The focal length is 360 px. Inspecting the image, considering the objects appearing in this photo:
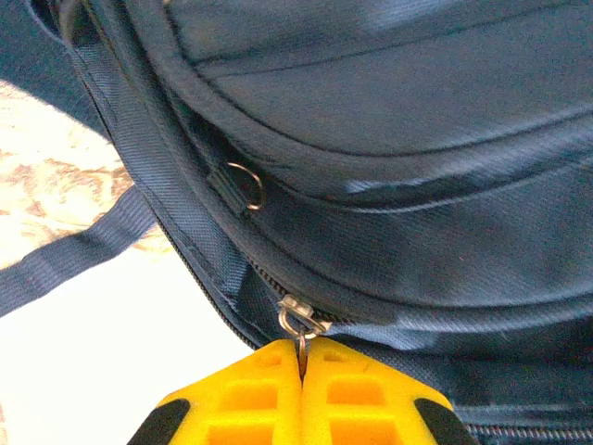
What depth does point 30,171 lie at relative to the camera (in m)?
0.214

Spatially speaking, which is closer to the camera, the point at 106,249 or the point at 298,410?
the point at 298,410

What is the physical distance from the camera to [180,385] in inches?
7.68

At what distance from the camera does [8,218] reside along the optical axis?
21.3 cm

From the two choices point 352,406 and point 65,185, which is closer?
point 352,406

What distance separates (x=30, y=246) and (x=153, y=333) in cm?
9.1

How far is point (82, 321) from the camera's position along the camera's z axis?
0.667 ft

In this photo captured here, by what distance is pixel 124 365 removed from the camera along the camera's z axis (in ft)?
0.652

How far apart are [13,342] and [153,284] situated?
0.090 m

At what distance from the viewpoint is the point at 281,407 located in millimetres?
62

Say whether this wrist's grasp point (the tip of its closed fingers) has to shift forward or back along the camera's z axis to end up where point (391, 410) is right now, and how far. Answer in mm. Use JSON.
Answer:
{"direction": "back", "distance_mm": 33}

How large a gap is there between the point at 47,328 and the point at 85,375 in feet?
0.116

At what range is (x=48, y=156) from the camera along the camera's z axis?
21.4 centimetres

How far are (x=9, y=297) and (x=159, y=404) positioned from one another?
0.200 meters

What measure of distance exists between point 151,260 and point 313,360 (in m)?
0.150

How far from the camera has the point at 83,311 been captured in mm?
204

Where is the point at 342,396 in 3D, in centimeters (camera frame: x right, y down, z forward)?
(0.9, 3.4, 7.1)

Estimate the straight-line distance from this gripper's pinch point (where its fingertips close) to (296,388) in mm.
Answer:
26

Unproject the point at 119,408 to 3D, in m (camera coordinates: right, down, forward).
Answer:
(-0.099, 0.102, 0.197)

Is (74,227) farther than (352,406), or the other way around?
(74,227)

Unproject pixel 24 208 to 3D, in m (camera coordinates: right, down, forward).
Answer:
(-0.162, -0.008, 0.212)

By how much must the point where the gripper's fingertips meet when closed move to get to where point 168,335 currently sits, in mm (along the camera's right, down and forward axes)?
(-72, 26, 104)

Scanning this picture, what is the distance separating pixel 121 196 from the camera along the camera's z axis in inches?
8.04

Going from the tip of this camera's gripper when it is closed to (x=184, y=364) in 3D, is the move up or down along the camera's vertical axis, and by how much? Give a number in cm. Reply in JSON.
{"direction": "down", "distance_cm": 4.2}

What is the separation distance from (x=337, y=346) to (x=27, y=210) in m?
0.214
